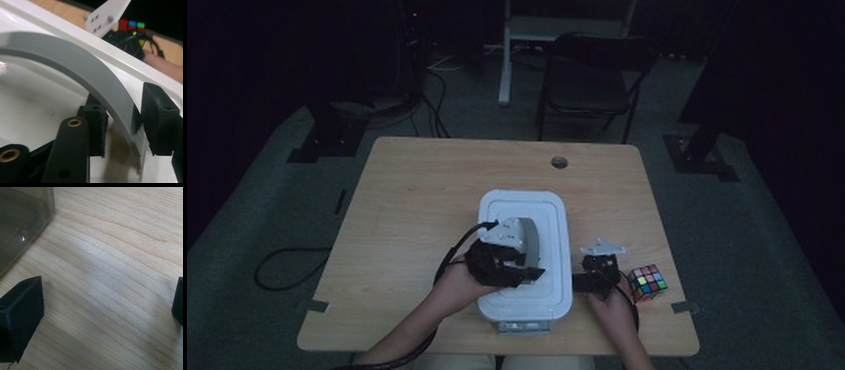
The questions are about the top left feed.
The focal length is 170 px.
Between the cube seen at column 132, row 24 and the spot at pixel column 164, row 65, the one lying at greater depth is the cube seen at column 132, row 24.
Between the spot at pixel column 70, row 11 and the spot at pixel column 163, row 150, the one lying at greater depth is the spot at pixel column 70, row 11.
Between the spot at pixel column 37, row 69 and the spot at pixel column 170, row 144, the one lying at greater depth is the spot at pixel column 37, row 69.
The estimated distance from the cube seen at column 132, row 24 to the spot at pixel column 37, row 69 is 27.2cm.
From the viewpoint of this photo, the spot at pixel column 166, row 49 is 39.3cm away.
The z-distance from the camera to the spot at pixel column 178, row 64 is 36.8cm.
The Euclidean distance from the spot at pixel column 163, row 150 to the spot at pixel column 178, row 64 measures 35.2cm.
